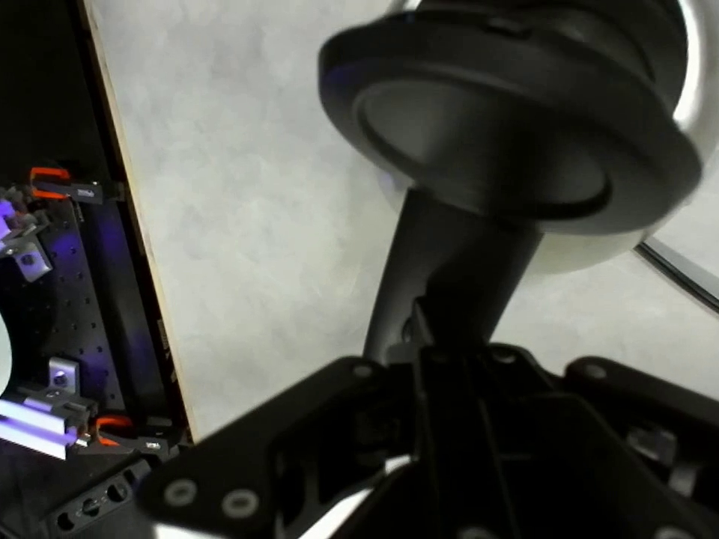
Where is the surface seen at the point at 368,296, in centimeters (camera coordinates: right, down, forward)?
(0.7, 2.0, 41.9)

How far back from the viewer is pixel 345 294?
425mm

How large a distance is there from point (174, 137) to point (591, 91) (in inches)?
15.93

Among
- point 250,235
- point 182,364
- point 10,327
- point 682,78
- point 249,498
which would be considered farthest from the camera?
point 10,327

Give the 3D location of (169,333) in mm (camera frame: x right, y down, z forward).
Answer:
(-169, 57, 485)

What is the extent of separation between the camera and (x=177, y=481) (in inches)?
3.40

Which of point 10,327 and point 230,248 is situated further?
point 10,327

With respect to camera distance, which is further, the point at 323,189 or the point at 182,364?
the point at 182,364

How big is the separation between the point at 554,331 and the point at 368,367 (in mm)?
297

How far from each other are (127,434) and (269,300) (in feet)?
0.69

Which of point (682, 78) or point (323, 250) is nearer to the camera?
point (682, 78)

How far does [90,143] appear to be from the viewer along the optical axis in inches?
19.44

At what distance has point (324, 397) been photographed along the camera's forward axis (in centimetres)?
11.0

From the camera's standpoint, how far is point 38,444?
521mm

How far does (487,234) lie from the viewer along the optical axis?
16.4cm

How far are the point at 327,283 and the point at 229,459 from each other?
0.34 metres

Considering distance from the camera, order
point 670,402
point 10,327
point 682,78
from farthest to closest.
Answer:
1. point 10,327
2. point 682,78
3. point 670,402

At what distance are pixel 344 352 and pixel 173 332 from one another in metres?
0.16

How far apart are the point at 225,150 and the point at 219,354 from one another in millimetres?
173

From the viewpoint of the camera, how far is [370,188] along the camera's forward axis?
403 mm

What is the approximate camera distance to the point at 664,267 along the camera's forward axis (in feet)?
1.17

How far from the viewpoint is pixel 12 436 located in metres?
0.53

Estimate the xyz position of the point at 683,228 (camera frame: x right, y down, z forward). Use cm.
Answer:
(20.2, -2.6, 35.1)
